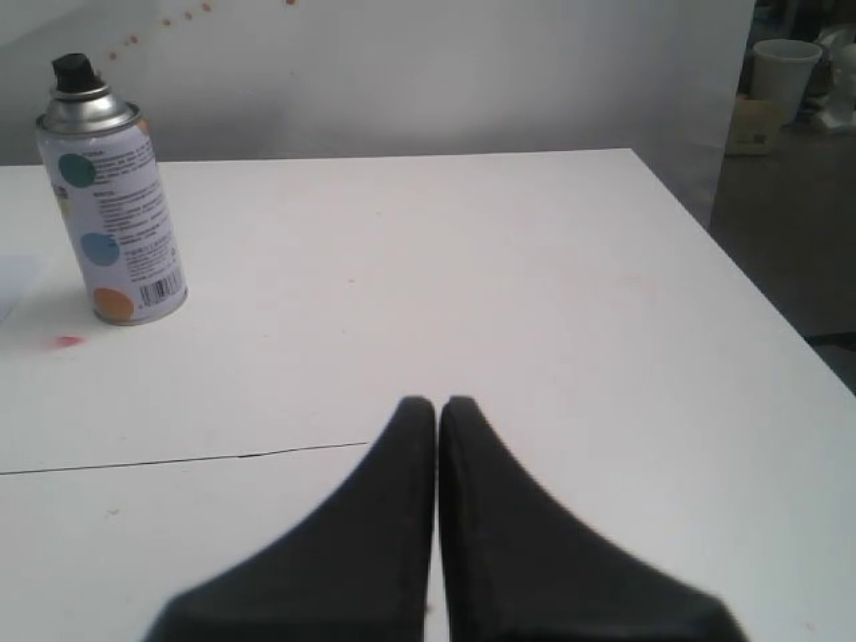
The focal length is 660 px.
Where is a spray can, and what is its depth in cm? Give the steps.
Position in the image: (94, 141)
Endpoints: (65, 55), (153, 319)
Size in pixels = sqrt((153 - 65)**2 + (319 - 55)**2) = 278 px
Actual size ~ 16.9 cm
Depth = focal length * actual size / size in pixels = 660 * 16.9 / 278 = 40.1 cm
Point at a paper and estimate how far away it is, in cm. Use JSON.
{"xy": [22, 273], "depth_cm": 49.2}
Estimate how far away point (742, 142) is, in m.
2.59
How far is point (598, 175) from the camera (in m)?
0.66
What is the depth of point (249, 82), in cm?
71.2
